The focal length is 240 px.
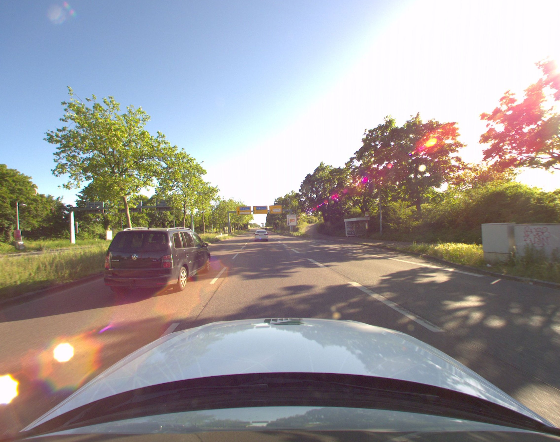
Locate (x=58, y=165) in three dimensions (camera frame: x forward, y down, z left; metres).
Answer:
(14.25, -3.24, 13.15)

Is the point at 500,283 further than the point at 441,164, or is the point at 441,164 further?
the point at 441,164

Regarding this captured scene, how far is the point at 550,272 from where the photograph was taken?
19.8 ft

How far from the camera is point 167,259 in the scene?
5.21m

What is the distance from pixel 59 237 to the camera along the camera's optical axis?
46869mm

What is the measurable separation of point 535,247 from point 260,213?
2052 inches

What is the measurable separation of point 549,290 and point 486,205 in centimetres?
1206

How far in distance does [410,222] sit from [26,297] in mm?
23182

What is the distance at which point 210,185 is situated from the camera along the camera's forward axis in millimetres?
44276

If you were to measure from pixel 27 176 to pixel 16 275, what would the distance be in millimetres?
41805

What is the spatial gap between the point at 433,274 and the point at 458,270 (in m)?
1.10

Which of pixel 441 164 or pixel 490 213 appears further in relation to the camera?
pixel 441 164

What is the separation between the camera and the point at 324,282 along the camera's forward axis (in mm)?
6572

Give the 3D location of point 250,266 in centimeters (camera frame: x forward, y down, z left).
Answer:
(969, 183, 124)

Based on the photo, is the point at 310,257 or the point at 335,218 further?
the point at 335,218

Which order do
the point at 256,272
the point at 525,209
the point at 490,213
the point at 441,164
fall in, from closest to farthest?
the point at 256,272 → the point at 525,209 → the point at 490,213 → the point at 441,164

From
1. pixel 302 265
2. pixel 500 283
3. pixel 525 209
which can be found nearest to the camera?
pixel 500 283

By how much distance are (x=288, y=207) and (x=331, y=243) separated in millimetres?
46357

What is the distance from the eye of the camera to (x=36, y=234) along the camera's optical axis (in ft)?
151

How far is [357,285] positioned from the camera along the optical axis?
6138mm

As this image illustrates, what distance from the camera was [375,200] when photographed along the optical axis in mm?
32399

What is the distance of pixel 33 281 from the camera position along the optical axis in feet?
19.0

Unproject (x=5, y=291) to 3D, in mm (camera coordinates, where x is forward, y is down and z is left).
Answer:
(5087, 1500, 5921)
